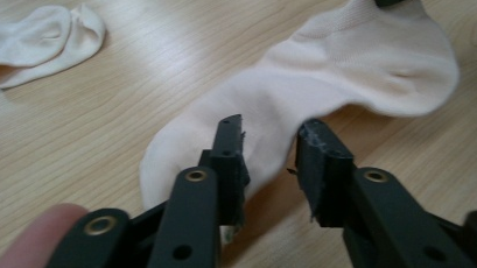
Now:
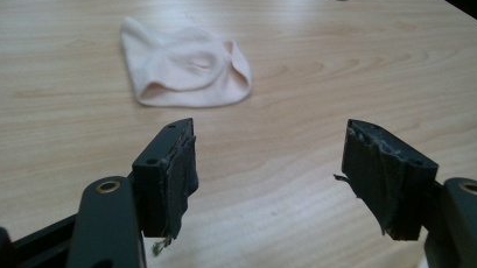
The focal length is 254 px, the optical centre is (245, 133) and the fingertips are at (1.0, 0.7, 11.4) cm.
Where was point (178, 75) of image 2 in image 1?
[31, 53]
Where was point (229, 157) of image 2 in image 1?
[80, 103]
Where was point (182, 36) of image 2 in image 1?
[33, 18]
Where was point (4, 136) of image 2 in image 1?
out of view
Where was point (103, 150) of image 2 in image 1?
out of view
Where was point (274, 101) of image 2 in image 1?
[131, 42]
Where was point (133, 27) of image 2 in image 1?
out of view
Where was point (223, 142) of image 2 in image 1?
[76, 93]
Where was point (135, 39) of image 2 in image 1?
out of view
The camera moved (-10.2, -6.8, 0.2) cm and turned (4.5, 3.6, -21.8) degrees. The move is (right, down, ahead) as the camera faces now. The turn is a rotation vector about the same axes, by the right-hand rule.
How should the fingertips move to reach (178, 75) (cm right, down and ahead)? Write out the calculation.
In image 1: (31, 53)
Lens distortion: small
Without the rotation = (31, 53) rotated by (-4.5, -3.6, 21.8) degrees = (54, -7)
Disparity in x = 54 − 178 = -124 px
Pixels from centre = 54 − 245 = -191 px
Depth = (focal length × move right − pixels from centre × move ahead) / disparity = (254 × (-10.2) − (-191) × 0.2) / (-124) = (-2590.8 − (-38.2)) / (-124) = -2552.6 / (-124) = 20.6 cm
Right of the camera = (x − centre x) × depth / focal length = (178 − 245) × 20.6 / 254 = -5.4 cm
Down from the camera = (y − centre y) × depth / focal length = (75 − 133) × 20.6 / 254 = -4.7 cm
From the fingertips = (right, down, depth) − fingertips = (-5.4, -4.7, 20.6) − (1.0, 0.7, 11.4) = (-6.4, -5.4, 9.2) cm
Between the fingers? no
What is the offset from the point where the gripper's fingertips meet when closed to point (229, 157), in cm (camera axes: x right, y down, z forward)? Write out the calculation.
In image 1: (80, 103)
Lens distortion: small
Without the rotation = (80, 103) rotated by (-4.5, -3.6, 21.8) degrees = (80, 58)
Disparity in x = 80 − 229 = -149 px
Pixels from centre = 80 − 245 = -165 px
Depth = (focal length × move right − pixels from centre × move ahead) / disparity = (254 × (-10.2) − (-165) × 0.2) / (-149) = (-2590.8 − (-33)) / (-149) = -2557.8 / (-149) = 17.2 cm
Right of the camera = (x − centre x) × depth / focal length = (229 − 245) × 17.2 / 254 = -1.1 cm
Down from the camera = (y − centre y) × depth / focal length = (157 − 133) × 17.2 / 254 = 1.6 cm
From the fingertips = (right, down, depth) − fingertips = (-1.1, 1.6, 17.2) − (1.0, 0.7, 11.4) = (-2.1, 0.9, 5.8) cm
Between the fingers? no
